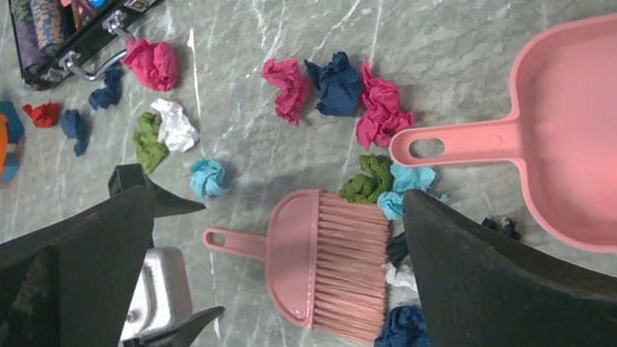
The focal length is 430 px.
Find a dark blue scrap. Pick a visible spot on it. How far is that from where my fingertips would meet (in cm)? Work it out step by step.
Where the fingertips would meet: pixel (275, 196), depth ≈ 14.9 cm
Dark blue scrap: pixel (335, 78), depth ≈ 35.9 cm
Forward = object depth − fingertip depth = 35.9 − 14.9 = 21.0 cm
Right of the fingertips ≈ 4.2 cm
Down from the fingertips ≈ -7.1 cm
Total distance = √(forward² + right² + down²) = √(21.0² + 4.2² + (-7.1)²) = 22.6 cm
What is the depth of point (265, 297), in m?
0.409
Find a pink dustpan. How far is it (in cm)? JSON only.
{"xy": [599, 134], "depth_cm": 27.4}
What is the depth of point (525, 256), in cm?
8.6
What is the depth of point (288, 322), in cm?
39.5
